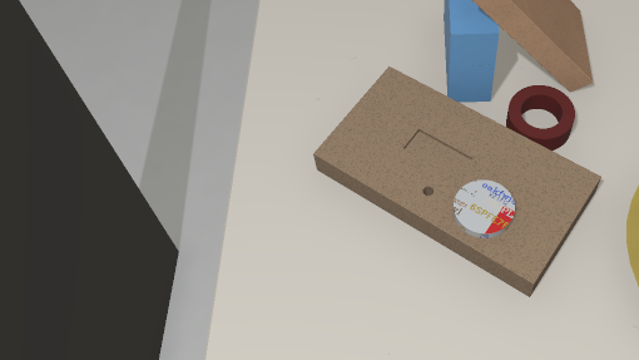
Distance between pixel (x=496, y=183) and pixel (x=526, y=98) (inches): 3.5 inches
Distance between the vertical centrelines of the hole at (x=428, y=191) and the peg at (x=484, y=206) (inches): 1.7 inches
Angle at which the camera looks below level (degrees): 59 deg
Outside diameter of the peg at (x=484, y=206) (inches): 1.7 inches
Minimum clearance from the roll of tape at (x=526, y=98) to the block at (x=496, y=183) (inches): 0.2 inches
